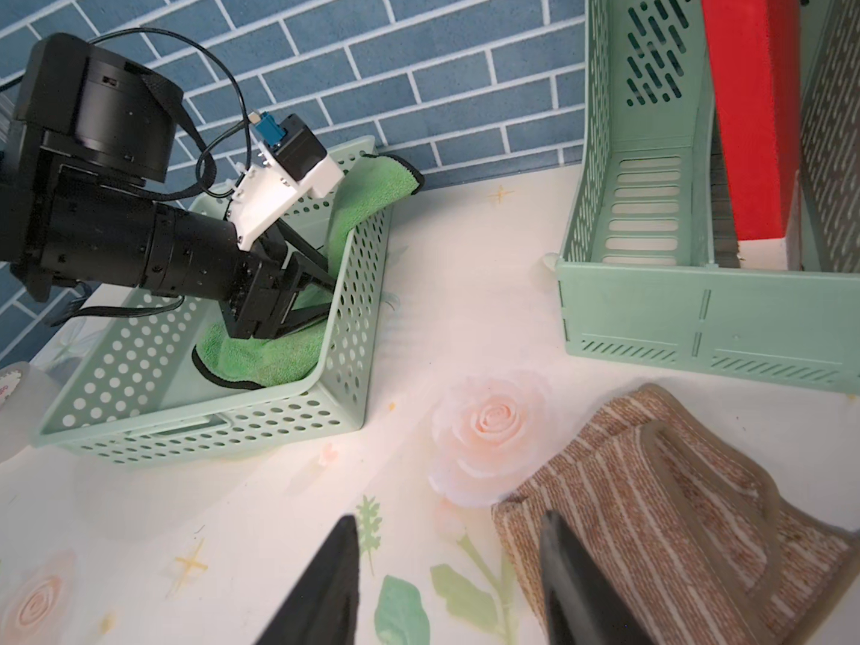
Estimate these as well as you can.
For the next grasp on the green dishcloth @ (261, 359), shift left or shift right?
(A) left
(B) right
A
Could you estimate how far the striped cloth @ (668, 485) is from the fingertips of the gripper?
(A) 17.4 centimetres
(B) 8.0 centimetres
A
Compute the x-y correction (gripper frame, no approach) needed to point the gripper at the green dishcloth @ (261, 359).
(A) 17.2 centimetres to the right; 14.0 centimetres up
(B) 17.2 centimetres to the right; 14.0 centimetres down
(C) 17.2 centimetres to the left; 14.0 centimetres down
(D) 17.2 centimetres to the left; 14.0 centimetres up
C
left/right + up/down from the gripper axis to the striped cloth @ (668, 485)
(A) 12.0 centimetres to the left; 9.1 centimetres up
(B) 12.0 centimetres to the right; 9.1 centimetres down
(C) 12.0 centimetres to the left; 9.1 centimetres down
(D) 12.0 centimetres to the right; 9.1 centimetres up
B
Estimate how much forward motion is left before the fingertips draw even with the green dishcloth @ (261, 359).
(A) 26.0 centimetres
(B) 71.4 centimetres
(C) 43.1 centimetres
A
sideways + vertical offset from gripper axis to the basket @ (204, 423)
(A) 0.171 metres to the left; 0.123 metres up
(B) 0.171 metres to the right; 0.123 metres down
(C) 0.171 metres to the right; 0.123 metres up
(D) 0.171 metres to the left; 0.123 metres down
D
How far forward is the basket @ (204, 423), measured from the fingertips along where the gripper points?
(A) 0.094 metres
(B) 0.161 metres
B
